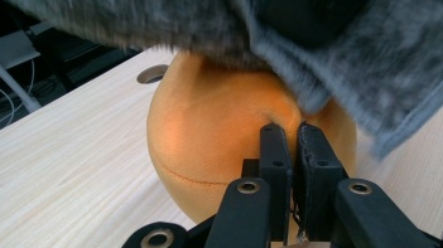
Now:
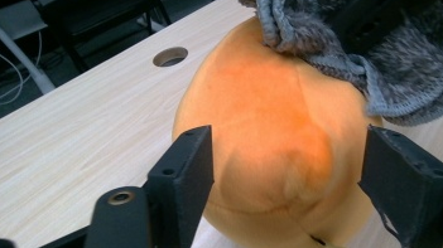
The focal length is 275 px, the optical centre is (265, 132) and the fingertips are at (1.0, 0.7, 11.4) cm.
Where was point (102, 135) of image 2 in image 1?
[83, 151]
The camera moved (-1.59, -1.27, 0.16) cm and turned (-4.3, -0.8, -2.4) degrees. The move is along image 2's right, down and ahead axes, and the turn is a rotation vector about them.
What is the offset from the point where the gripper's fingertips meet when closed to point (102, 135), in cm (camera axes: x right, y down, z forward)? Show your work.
In image 1: (83, 151)
Lens distortion: small, but the point shifts too little to triangulate reliably
Depth ~ 28.8 cm
Right of the camera = (x - centre x) * depth / focal length = (102 - 265) * 28.8 / 275 = -17.1 cm
Down from the camera = (y - centre y) * depth / focal length = (135 - 132) * 28.8 / 275 = 0.3 cm
Offset = (right, down, depth) - fingertips = (-17.1, 0.3, 28.8) - (1.0, 0.7, 11.4) = (-18.1, -0.4, 17.4) cm
Between the fingers? no
